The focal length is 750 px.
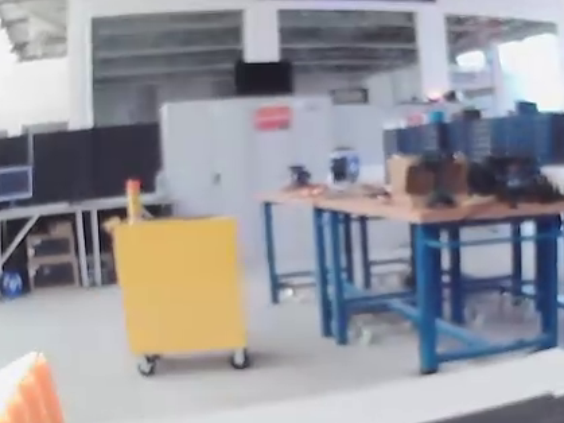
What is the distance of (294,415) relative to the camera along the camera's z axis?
1.120 m

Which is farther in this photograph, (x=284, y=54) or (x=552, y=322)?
(x=284, y=54)

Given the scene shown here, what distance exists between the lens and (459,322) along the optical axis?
15.363 ft

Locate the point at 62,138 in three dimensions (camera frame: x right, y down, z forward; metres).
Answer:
(-2.213, -0.753, 7.095)

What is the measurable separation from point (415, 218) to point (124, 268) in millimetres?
1730

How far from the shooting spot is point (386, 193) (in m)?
4.236

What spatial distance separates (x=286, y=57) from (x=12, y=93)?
295.6 cm

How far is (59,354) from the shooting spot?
4.563 meters

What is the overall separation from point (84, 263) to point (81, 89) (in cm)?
173.4

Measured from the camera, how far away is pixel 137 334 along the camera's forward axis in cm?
408.2

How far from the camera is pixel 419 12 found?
7.155m

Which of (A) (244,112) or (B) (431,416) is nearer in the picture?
(B) (431,416)

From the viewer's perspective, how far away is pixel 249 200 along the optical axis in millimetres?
7253

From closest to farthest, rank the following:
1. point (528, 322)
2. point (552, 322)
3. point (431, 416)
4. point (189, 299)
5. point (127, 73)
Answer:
point (431, 416), point (552, 322), point (189, 299), point (528, 322), point (127, 73)

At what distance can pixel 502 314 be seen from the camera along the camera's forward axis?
4800 millimetres

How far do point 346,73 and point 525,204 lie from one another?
4151mm

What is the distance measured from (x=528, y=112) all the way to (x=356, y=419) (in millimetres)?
3188

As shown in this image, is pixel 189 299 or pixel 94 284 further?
pixel 94 284

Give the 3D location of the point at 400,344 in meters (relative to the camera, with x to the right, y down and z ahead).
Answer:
(0.715, 0.803, 4.428)

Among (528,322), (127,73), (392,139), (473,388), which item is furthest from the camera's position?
(127,73)

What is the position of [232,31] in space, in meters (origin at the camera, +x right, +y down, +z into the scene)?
(-0.508, -1.762, 7.069)

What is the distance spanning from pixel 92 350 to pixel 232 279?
4.062ft

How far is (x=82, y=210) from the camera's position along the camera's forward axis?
712.7 cm
